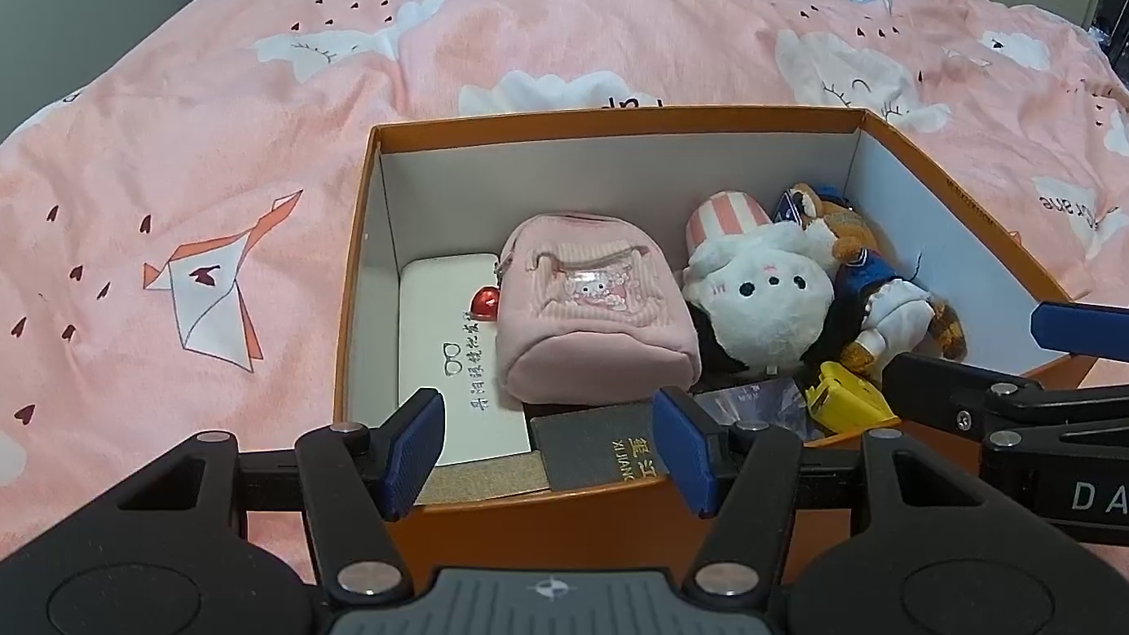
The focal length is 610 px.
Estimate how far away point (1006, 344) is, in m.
0.240
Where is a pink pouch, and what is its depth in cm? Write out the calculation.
Pixel: (593, 310)
Opposite edges: (498, 310), (688, 310)
Span in pixels = 688 - 498 = 190 px
Real span: about 8.9 cm
Distance from the camera = focal length * real span / span in pixels = 610 * 8.9 / 190 = 28.6 cm
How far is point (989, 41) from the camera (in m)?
0.813
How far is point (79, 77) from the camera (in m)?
1.201
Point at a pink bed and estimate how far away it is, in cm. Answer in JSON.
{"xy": [139, 136], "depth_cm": 42.2}
